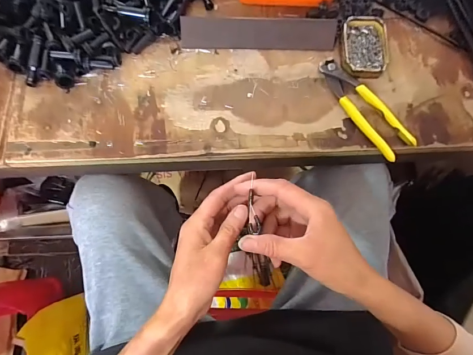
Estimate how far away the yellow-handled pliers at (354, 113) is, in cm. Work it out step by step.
Edge pixels: (318, 67), (395, 155)
Real span across the view ≈ 15.9 cm
Span in pixels = √((395 - 318)² + (155 - 67)²) = 117 px
Focal length ≈ 320 px
Distance = focal length × real span / span in pixels = 320 × 15.9 / 117 = 43.5 cm
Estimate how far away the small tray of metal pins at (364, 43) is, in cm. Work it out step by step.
Edge pixels: (364, 16), (364, 78)
Real span across the view ≈ 8.7 cm
Span in pixels = 78 - 16 = 62 px
Distance = focal length × real span / span in pixels = 320 × 8.7 / 62 = 44.9 cm
